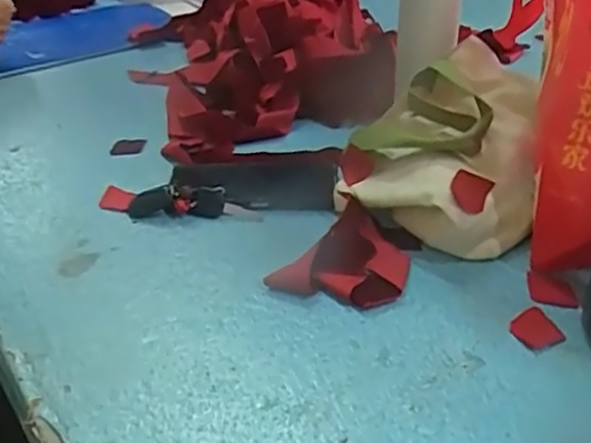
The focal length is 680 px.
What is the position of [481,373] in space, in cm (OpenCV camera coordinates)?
(12.6, 10.4, 46.1)

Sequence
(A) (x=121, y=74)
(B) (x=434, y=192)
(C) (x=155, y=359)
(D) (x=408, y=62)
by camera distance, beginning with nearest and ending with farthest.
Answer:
(C) (x=155, y=359) → (B) (x=434, y=192) → (D) (x=408, y=62) → (A) (x=121, y=74)

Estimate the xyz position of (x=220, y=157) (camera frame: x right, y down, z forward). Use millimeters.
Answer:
(-82, -70, 748)

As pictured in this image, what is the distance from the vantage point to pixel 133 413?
0.435 m

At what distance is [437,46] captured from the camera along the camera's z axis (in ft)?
2.340

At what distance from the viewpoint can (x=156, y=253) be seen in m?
0.585

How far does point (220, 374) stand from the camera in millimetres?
463

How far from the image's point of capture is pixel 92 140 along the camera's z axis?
0.783 meters

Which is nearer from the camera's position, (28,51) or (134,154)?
(134,154)

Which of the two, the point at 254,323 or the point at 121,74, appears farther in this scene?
the point at 121,74

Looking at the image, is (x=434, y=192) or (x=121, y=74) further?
(x=121, y=74)

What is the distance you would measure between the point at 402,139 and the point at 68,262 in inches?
12.04

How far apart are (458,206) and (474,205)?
0.015 m

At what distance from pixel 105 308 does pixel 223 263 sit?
103 millimetres

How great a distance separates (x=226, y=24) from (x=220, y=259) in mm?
451

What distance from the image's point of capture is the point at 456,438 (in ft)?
1.364

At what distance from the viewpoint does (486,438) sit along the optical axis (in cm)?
41.5

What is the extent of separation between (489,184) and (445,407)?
0.203m

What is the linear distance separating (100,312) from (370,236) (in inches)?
9.06

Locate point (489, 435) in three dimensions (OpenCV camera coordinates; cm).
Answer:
(11.9, 13.1, 41.7)

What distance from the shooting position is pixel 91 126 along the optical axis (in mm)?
815

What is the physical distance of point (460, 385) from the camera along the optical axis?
452mm

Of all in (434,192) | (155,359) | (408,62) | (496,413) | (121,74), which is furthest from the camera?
(121,74)
